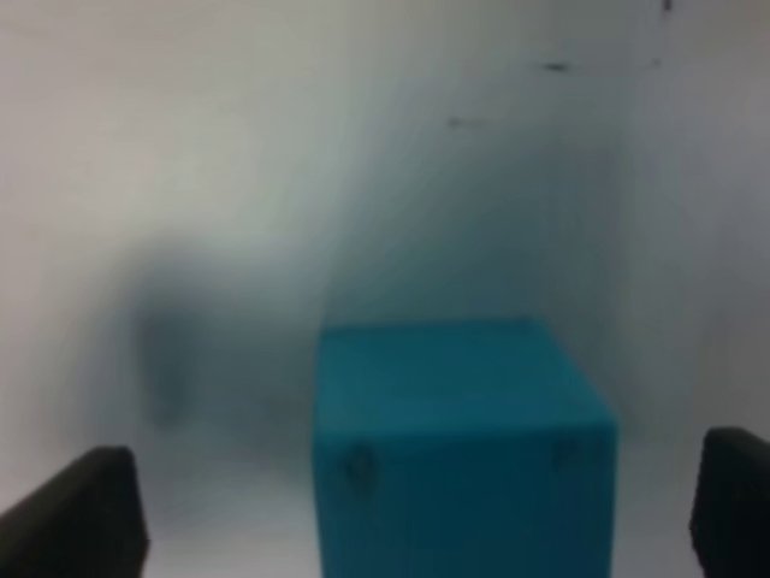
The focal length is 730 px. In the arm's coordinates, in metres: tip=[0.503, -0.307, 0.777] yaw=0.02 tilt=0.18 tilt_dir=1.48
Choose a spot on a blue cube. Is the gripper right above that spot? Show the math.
Blue cube: at (463, 446)
Going straight down, the gripper lands at: (402, 472)
Gap right in the picture ~ 0.006 m
Gap up in the picture ~ 0.014 m
Picture right, in the arm's axes = (cos(yaw), sin(yaw)) = (cos(0.02), sin(0.02)) = (1.000, 0.020)
Picture up, in the arm's axes = (-sin(yaw), cos(yaw)) = (-0.020, 1.000)
Move = gap right * picture right + gap up * picture up = 0.006 * (1.000, 0.020) + 0.014 * (-0.020, 1.000) = (0.006, 0.014) m
Target = tip + move = (0.503, -0.307) + (0.006, 0.014) = (0.509, -0.293) m
Distance to move = sqrt(0.006**2 + 0.014**2) = 0.015 m
Lined up (within 0.02 m)? 0.015 < 0.02, so yes
